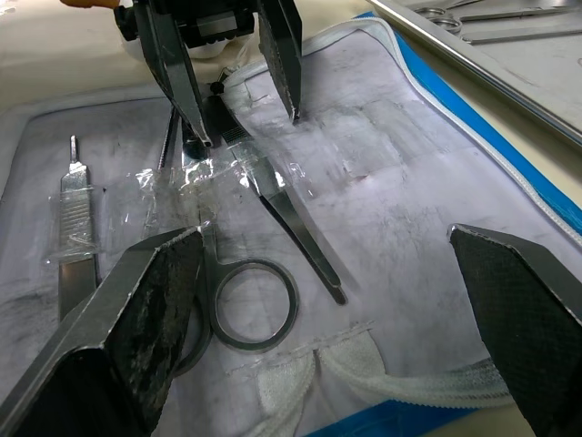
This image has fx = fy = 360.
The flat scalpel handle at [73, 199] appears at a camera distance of 11.6 cm.
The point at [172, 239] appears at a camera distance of 9.1 cm.
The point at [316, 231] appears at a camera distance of 11.0 cm.
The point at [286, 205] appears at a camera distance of 11.3 cm.
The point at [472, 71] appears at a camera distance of 15.6 cm.
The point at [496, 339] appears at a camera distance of 7.7 cm.
